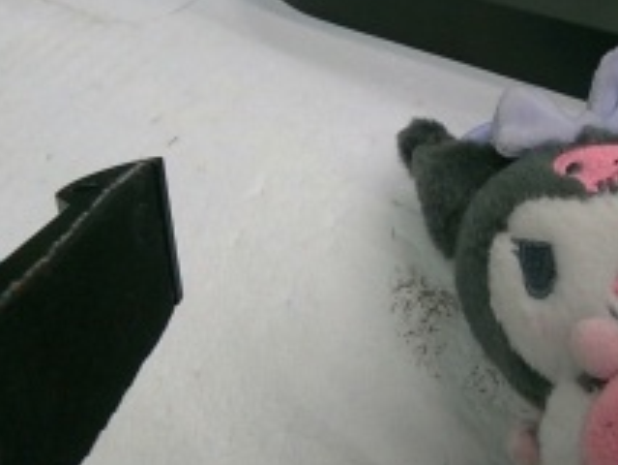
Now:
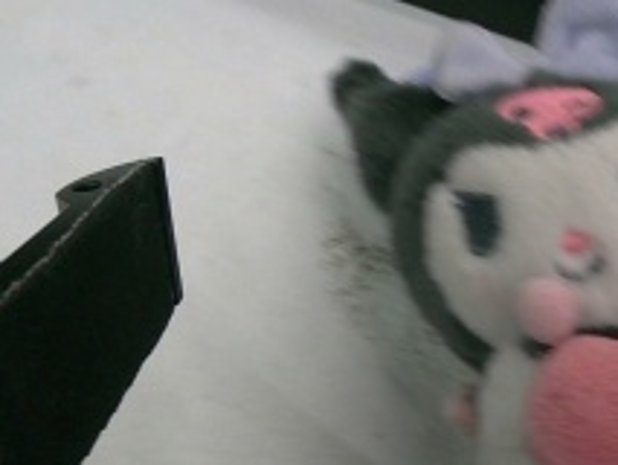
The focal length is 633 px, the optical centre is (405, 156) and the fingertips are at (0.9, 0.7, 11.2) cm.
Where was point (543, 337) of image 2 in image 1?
[597, 372]
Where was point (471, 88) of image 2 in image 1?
[527, 145]
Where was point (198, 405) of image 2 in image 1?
[282, 436]
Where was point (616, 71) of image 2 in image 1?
out of view
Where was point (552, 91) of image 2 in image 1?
[601, 147]
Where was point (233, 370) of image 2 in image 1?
[310, 403]
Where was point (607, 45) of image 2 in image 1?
out of view
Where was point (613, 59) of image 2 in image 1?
out of view
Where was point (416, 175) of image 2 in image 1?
[478, 225]
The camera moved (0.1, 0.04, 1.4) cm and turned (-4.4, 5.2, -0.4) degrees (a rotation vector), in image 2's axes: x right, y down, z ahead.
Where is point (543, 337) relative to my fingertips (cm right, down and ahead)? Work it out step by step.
In image 1: (597, 372)
Lens distortion: small
Corrected for the turn = (597, 372) rotated by (4.4, -5.2, 0.4) degrees = (531, 316)
Shift in y = 316 − 337 = -21 px
Pixels from centre = 316 − 156 = 160 px
Depth = (focal length × move down − pixels from centre × move ahead) ÷ shift = (633 × 0.04 − 160 × 1.4) ÷ (-21) = (25.32 − 224) ÷ (-21) = -198.68 ÷ (-21) = 9.5 cm
Right of the camera = (x − centre x) × depth ÷ focal length = (543 − 405) × 9.5 ÷ 633 = 2.1 cm
Down from the camera = (y − centre y) × depth ÷ focal length = (337 − 156) × 9.5 ÷ 633 = 2.7 cm
From the fingertips = (right, down, depth) − fingertips = (2.1, 2.7, 9.5) − (0.9, 0.7, 11.2) = (1.2, 2.0, -1.7) cm
If I closed now, would that point be between the fingertips? maybe
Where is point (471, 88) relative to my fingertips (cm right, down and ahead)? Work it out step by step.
In image 1: (527, 145)
Lens distortion: small
Corrected for the turn = (527, 145) rotated by (4.4, -5.2, 0.4) degrees = (469, 97)
Shift in y = 97 − 88 = 9 px, too small to triangulate
Depth ≈ 12.5 cm
Right of the camera = (x − centre x) × depth ÷ focal length = (471 − 405) × 12.5 ÷ 633 = 1.3 cm
Down from the camera = (y − centre y) × depth ÷ focal length = (88 − 156) × 12.5 ÷ 633 = -1.3 cm
From the fingertips = (right, down, depth) − fingertips = (1.3, -1.3, 12.5) − (0.9, 0.7, 11.2) = (0.4, -2.0, 1.3) cm
If I closed now, would that point be between the fingertips? no
